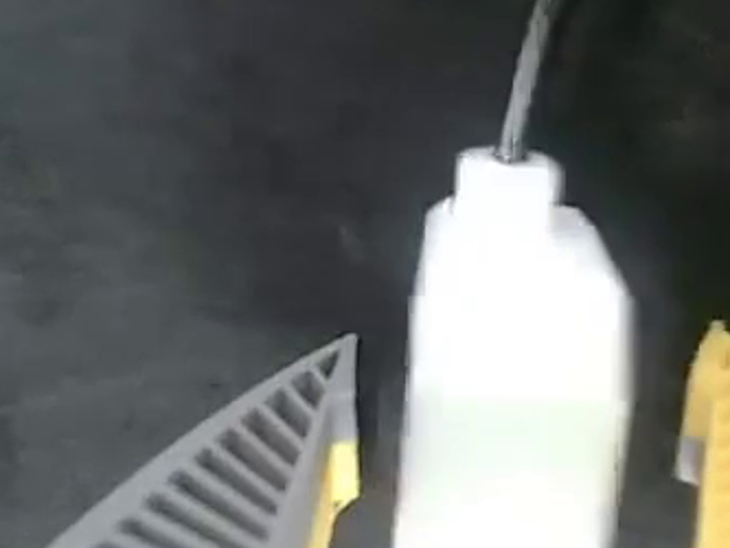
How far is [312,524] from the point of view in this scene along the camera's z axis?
11.0 centimetres

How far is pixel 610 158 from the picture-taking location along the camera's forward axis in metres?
0.14

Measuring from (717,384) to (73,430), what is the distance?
0.10m

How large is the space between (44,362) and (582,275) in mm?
85

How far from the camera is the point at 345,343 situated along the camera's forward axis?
0.13m

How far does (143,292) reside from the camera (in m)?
0.15

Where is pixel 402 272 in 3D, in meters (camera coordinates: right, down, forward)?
(0.005, 0.000, 0.143)

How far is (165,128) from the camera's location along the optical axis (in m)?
0.14

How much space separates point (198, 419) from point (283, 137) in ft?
0.15

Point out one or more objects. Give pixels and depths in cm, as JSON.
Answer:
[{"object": "small socket block", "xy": [507, 446], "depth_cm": 11.3}]

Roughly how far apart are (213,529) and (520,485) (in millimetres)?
36

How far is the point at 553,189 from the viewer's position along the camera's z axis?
11.6 centimetres

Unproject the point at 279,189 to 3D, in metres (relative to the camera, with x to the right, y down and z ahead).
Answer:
(-0.012, -0.012, 0.140)

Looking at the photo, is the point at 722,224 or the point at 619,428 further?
the point at 722,224

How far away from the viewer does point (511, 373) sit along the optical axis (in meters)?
0.11

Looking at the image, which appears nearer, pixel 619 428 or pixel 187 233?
pixel 619 428

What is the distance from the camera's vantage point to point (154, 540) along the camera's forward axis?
3.81 inches
